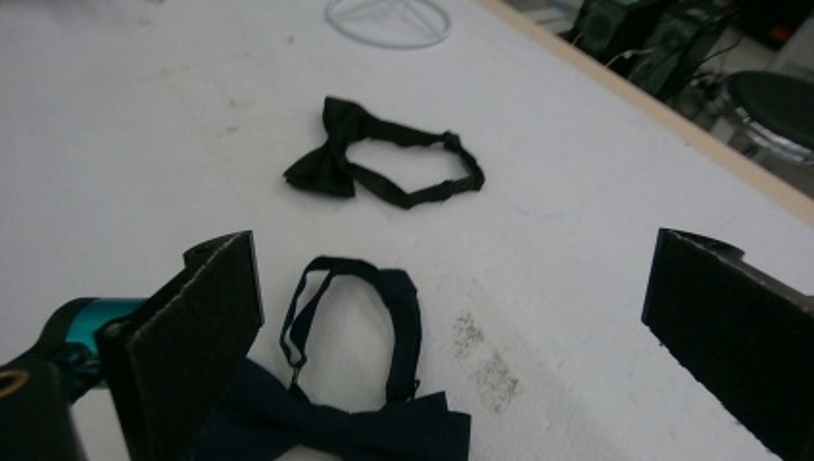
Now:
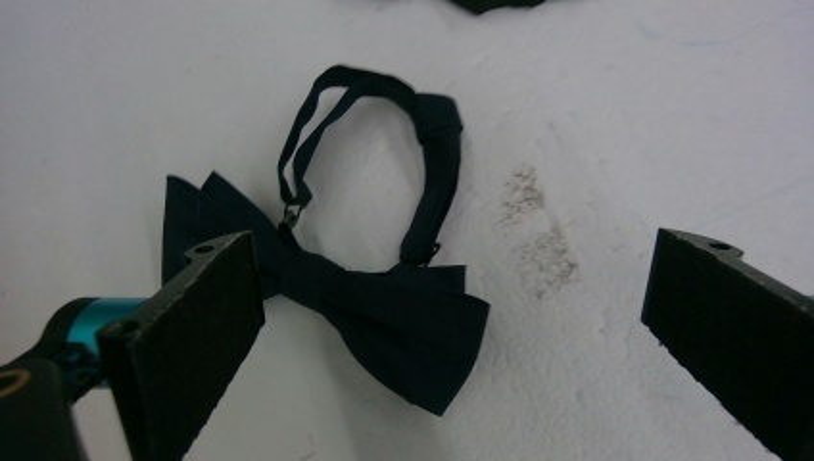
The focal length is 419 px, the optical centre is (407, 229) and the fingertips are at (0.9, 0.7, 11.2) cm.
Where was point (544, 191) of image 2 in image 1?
[481, 328]
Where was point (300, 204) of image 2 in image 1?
[302, 366]
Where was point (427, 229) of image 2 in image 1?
[407, 369]
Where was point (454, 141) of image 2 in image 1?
[412, 301]
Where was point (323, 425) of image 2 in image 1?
out of view
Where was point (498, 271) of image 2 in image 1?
[462, 396]
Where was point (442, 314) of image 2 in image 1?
[436, 431]
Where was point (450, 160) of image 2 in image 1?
[413, 315]
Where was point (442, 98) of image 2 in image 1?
[398, 271]
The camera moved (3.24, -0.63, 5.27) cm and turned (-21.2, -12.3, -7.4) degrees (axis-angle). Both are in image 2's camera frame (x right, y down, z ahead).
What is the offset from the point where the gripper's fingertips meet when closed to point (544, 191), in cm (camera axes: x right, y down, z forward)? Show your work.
Match in image 1: (481, 328)
Lens distortion: small
Corrected for the turn = (481, 328) rotated by (21.2, 12.3, 7.4) degrees = (573, 187)
Disparity in x = 573 - 544 = 29 px
Pixels from centre = 573 - 407 = 166 px
Depth = (focal length * move right - pixels from centre * move ahead) / disparity = (419 * 3.24 - 166 * 5.27) / 29 = (1357.56 - 874.82) / 29 = 482.74 / 29 = 16.6 cm
Right of the camera = (x - centre x) * depth / focal length = (544 - 407) * 16.6 / 419 = 5.4 cm
Down from the camera = (y - centre y) * depth / focal length = (191 - 229) * 16.6 / 419 = -1.5 cm
From the fingertips = (right, down, depth) - fingertips = (5.4, -1.5, 16.6) - (0.9, 0.7, 11.2) = (4.5, -2.2, 5.4) cm
If I closed now, would that point be between the fingertips? no
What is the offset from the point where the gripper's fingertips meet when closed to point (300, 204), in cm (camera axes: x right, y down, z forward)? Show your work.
Match in image 1: (302, 366)
Lens distortion: small
Corrected for the turn = (302, 366) rotated by (21.2, 12.3, 7.4) degrees = (392, 197)
Disparity in x = 392 - 300 = 92 px
Pixels from centre = 392 - 407 = -15 px
Depth = (focal length * move right - pixels from centre * move ahead) / disparity = (419 * 3.24 - (-15) * 5.27) / 92 = (1357.56 - (-79.05)) / 92 = 1436.61 / 92 = 15.6 cm
Right of the camera = (x - centre x) * depth / focal length = (300 - 407) * 15.6 / 419 = -4.0 cm
Down from the camera = (y - centre y) * depth / focal length = (204 - 229) * 15.6 / 419 = -0.9 cm
From the fingertips = (right, down, depth) - fingertips = (-4.0, -0.9, 15.6) - (0.9, 0.7, 11.2) = (-4.9, -1.6, 4.4) cm
If I closed now, would that point be between the fingertips? no
